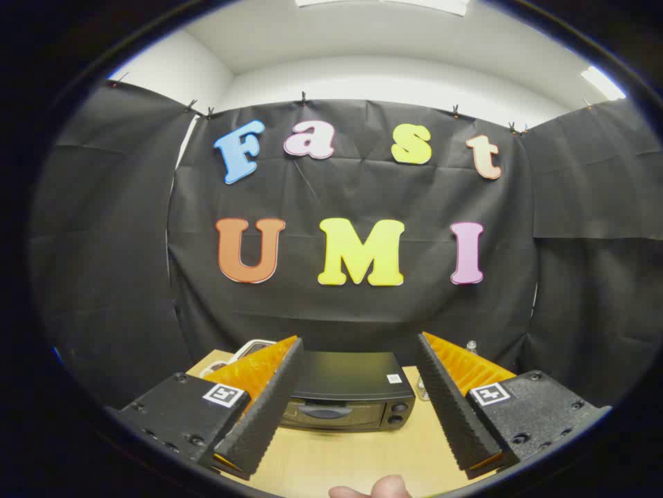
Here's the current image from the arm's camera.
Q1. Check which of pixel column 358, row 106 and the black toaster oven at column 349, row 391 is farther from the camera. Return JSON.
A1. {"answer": "pixel column 358, row 106"}

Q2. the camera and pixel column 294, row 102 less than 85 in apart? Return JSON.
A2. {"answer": true}

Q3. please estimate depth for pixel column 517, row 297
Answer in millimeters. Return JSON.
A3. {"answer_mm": 750}

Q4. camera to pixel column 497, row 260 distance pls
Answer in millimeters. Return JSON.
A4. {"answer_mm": 801}

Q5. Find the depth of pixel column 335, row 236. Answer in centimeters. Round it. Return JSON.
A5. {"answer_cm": 88}

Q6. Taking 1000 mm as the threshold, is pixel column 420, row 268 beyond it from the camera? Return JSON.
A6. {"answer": false}

